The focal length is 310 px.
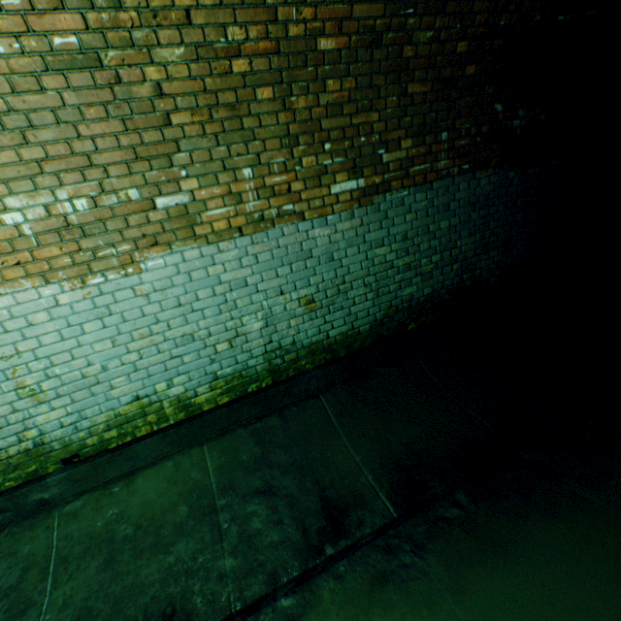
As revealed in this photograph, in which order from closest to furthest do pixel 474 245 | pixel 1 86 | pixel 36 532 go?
pixel 1 86 → pixel 36 532 → pixel 474 245

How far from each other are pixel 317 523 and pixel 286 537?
25cm

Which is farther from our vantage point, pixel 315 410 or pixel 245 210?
pixel 315 410

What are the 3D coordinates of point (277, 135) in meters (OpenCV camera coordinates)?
(-0.28, -1.52, 2.70)

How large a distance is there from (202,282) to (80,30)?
5.88 feet

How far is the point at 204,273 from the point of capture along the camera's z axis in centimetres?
282

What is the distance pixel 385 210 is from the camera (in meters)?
3.33

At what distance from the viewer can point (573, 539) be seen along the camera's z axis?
208 centimetres

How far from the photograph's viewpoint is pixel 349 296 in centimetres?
345

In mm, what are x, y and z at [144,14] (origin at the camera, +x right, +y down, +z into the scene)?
(-1066, -1898, 1988)

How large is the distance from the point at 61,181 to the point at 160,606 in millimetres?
3044

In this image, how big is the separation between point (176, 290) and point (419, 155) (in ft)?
9.27

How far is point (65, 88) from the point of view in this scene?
6.72ft

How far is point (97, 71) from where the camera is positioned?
2062 mm

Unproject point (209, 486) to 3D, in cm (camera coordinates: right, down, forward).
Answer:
(-90, 157, 277)

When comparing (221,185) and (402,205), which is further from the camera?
(402,205)

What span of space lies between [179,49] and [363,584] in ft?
12.7

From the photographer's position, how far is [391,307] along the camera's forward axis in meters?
3.69

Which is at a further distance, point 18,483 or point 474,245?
point 474,245

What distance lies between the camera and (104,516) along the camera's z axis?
2621 millimetres

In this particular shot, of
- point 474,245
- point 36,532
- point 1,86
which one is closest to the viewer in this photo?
point 1,86

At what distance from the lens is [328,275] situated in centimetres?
329

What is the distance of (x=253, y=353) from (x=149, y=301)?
3.56ft
